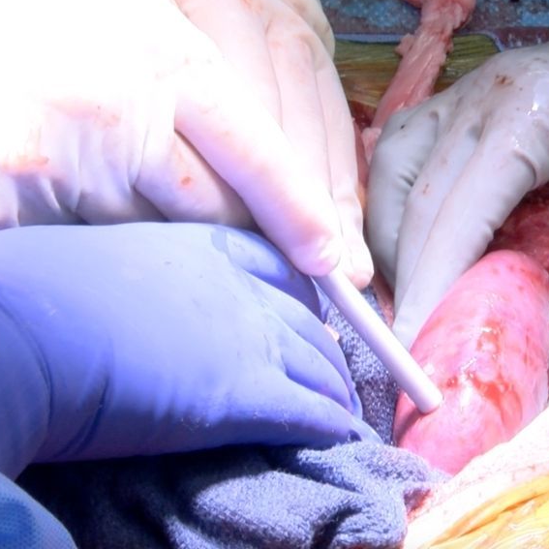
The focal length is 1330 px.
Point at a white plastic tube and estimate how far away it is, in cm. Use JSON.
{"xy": [381, 341], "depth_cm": 50.2}
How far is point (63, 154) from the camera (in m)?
0.423
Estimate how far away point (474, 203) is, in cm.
59.4
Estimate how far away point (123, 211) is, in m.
0.454
